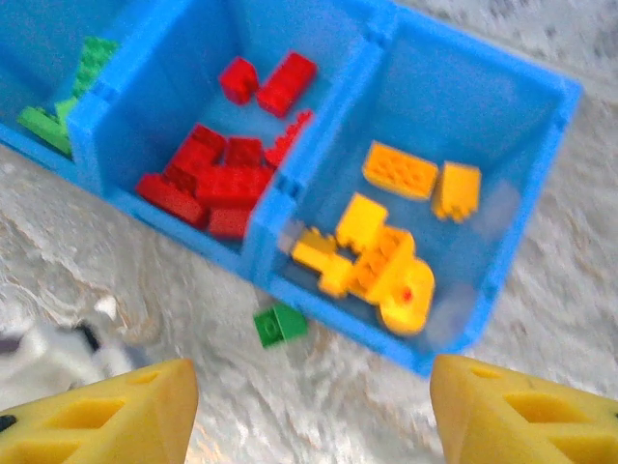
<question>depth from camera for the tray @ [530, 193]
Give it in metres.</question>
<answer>0.253 metres.</answer>
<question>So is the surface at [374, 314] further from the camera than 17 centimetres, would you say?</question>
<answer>Yes.</answer>
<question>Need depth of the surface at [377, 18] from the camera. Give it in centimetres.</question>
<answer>Its depth is about 28.2 centimetres.</answer>
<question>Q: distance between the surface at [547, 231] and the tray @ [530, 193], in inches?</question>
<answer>Looks like 5.4 inches.</answer>
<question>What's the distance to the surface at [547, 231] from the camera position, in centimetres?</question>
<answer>That's 36.2 centimetres.</answer>
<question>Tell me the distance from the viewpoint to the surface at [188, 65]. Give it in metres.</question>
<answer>Roughly 0.326 metres.</answer>
